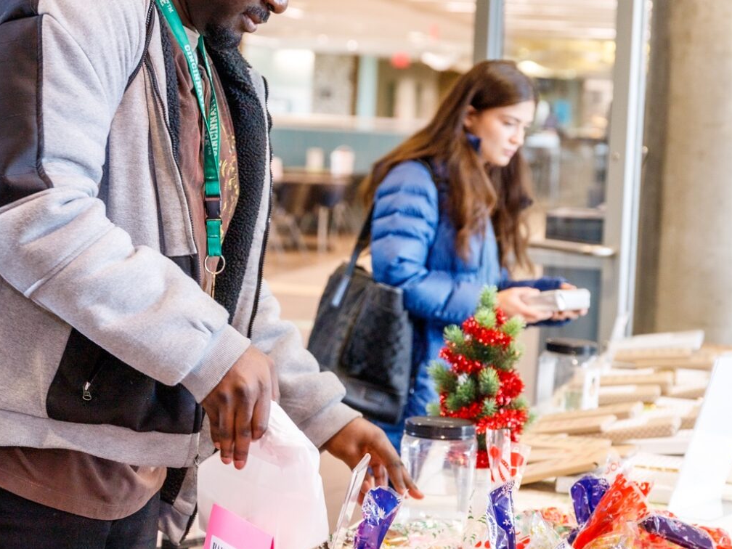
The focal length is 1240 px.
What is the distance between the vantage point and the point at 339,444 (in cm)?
147

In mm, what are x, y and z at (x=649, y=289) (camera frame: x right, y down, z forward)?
(1005, 52, 4447)

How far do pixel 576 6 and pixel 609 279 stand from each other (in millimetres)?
1200

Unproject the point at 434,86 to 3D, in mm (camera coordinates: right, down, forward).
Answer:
(1613, -4431, 29091)

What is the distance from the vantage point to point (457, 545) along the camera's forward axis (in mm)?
1456

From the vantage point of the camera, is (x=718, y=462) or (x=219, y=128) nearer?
(x=219, y=128)

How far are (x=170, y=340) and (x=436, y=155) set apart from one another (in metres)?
1.94

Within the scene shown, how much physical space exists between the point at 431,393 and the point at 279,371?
4.53 feet

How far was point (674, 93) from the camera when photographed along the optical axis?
14.0ft

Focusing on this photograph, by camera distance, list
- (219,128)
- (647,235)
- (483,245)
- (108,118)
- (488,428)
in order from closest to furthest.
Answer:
(108,118) → (219,128) → (488,428) → (483,245) → (647,235)

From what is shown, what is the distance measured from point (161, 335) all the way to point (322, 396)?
0.45 meters

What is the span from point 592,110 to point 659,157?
1.76 ft

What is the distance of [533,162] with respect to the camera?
5.02 metres

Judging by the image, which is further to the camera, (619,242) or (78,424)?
(619,242)

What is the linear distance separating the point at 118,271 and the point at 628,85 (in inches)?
144

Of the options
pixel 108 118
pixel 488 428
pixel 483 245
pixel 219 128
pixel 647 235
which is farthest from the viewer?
pixel 647 235

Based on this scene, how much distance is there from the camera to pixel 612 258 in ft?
15.1

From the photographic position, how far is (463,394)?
5.96ft

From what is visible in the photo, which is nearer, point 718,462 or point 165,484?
point 165,484

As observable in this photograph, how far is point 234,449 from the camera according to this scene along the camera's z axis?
1110 millimetres

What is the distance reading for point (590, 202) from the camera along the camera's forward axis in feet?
15.9

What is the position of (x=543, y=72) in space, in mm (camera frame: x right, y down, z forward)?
(733, -833, 5125)

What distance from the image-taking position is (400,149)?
9.74 ft
